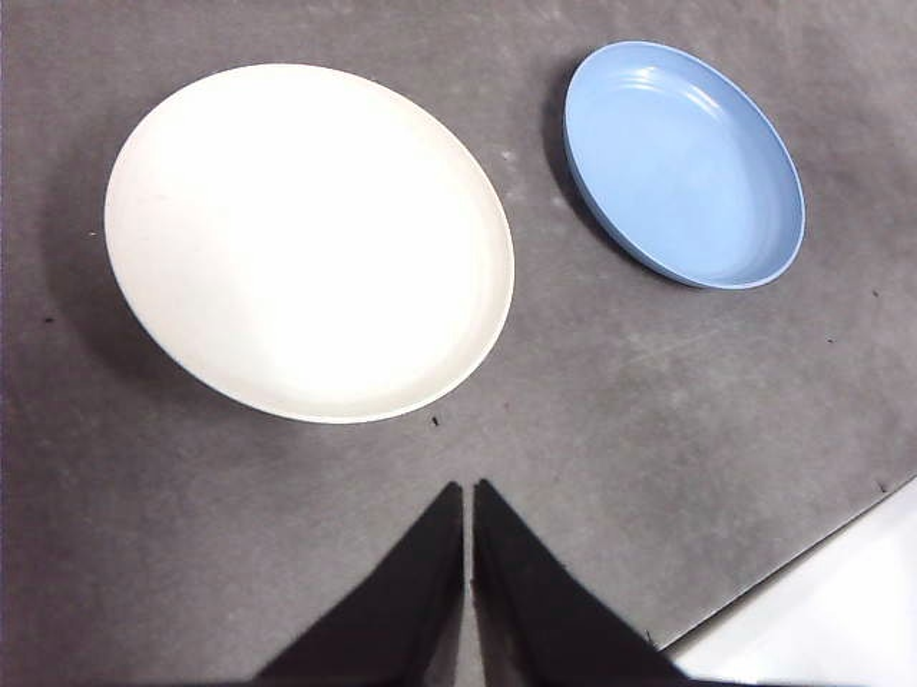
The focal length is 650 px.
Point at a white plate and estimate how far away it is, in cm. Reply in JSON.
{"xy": [308, 241], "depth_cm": 35.0}
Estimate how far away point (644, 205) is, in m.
0.449
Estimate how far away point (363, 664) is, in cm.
6.9
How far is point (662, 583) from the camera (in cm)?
35.5
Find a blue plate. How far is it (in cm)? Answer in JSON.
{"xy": [685, 161], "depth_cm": 48.4}
